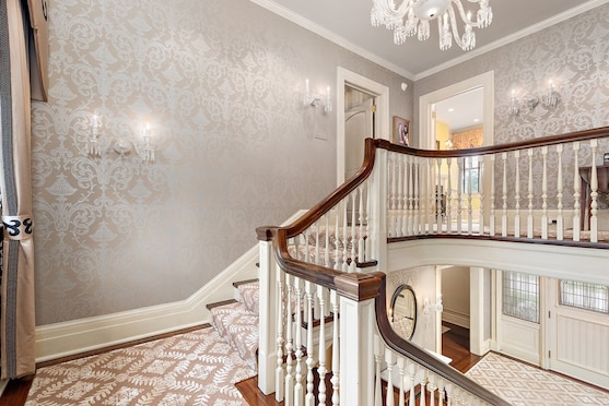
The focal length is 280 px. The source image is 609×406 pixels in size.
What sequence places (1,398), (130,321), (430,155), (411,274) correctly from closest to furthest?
(1,398) → (130,321) → (430,155) → (411,274)

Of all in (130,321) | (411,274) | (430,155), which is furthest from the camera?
(411,274)

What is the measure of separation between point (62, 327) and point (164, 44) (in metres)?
2.50

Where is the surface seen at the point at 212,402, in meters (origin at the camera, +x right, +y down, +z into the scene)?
(-0.53, 1.15, 1.58)

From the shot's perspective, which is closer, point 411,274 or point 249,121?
point 249,121

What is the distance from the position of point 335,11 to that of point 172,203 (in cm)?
297

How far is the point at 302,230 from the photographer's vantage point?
1849 millimetres

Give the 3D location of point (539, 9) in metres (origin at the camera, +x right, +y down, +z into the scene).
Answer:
(2.85, -2.35, 3.36)

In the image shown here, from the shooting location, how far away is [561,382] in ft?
12.7

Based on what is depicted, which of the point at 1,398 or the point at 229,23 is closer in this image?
the point at 1,398

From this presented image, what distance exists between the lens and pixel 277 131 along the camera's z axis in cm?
326

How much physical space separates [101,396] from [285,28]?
3.83 meters

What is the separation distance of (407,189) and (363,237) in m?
0.75

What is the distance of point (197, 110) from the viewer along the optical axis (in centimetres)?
270

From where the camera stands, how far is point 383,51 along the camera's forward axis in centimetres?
426

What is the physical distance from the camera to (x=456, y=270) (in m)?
6.38

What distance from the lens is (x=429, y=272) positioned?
4.53m

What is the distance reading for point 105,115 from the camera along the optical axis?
2.29 m

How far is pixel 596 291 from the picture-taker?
12.2 feet

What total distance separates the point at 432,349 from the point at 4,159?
219 inches

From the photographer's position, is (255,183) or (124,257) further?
(255,183)

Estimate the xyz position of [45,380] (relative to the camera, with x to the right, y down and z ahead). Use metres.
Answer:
(-1.65, 1.13, 1.76)

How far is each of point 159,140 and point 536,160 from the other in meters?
4.34
